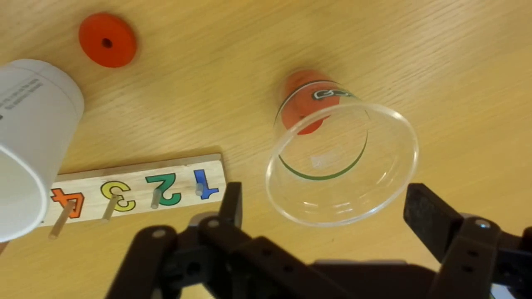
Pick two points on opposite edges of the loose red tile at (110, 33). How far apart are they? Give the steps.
Real size ≈ 3.7 cm
Edge pixels: (94, 61), (120, 18)
Size in the image = √((120 − 94)² + (61 − 18)²) = 50 px
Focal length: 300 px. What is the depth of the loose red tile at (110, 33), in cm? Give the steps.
Distance from the camera = focal length × real size / size in the image = 300 × 3.7 / 50 = 22.2 cm
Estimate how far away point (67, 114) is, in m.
0.22
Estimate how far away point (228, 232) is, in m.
0.11
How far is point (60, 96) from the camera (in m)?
0.21
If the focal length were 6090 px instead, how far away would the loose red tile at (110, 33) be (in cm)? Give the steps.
Distance from the camera = focal length × real size / size in the image = 6090 × 3.7 / 50 = 450.7 cm
